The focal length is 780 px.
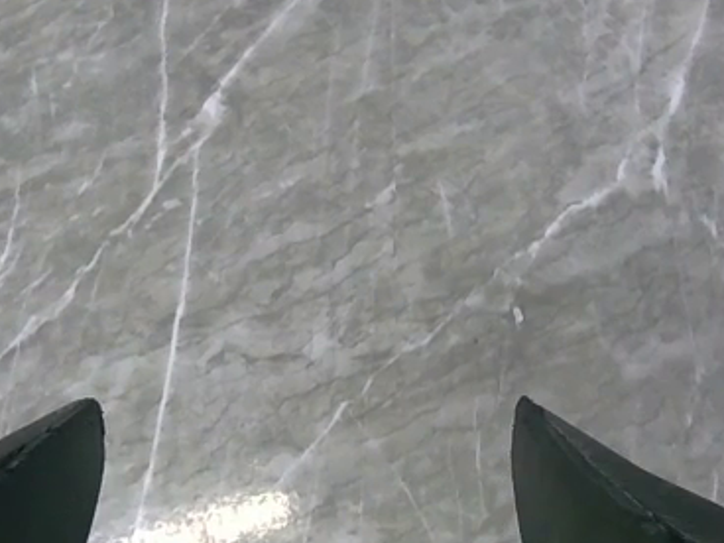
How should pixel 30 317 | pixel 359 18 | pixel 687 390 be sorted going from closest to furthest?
1. pixel 687 390
2. pixel 30 317
3. pixel 359 18

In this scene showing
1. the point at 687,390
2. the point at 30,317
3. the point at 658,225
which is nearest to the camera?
the point at 687,390

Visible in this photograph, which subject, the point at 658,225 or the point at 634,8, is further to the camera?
the point at 634,8

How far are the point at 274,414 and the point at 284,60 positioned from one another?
0.182m

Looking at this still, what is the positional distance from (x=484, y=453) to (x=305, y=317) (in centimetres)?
9.9

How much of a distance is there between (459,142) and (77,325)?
20.1 cm

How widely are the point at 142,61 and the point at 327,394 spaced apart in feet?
0.686

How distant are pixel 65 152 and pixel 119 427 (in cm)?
15.1

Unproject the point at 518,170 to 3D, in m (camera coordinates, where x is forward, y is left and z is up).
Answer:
(0.361, -0.071, 0.046)

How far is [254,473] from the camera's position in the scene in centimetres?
32.8

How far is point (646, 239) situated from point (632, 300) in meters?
0.029

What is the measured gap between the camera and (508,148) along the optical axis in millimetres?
366

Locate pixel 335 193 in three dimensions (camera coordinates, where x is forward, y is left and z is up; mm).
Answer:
(370, 13, 36)

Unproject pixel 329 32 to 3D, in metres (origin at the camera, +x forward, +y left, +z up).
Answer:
(0.404, 0.017, 0.121)

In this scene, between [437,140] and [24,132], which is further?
[24,132]

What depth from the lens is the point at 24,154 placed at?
1.328 feet

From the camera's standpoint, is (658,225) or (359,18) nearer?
(658,225)

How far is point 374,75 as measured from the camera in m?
0.390

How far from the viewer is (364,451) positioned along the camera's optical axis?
1.064 feet

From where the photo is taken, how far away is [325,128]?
1.259 ft

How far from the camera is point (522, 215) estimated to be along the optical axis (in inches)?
13.89

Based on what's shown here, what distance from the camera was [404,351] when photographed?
1.108 ft

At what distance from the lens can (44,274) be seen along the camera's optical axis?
0.378 metres
